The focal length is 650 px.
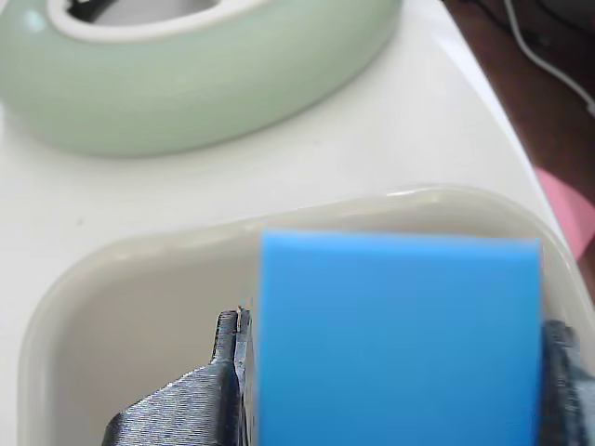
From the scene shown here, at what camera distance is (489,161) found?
332 mm

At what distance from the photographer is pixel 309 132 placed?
35.5 centimetres

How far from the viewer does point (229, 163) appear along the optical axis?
346mm

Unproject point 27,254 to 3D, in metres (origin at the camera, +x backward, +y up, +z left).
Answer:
(-0.323, -0.016, 0.160)

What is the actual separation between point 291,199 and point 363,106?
7.7 centimetres

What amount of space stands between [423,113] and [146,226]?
166 mm

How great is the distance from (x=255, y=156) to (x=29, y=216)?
13.7cm

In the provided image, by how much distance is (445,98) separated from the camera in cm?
36.4

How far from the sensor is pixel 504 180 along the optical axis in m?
0.323

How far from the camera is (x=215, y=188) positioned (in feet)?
1.102

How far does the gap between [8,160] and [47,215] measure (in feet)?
0.215

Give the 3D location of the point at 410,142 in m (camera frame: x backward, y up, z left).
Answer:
(-0.344, 0.045, -0.052)

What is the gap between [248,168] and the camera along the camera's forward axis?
1.124ft

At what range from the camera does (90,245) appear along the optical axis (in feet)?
1.055
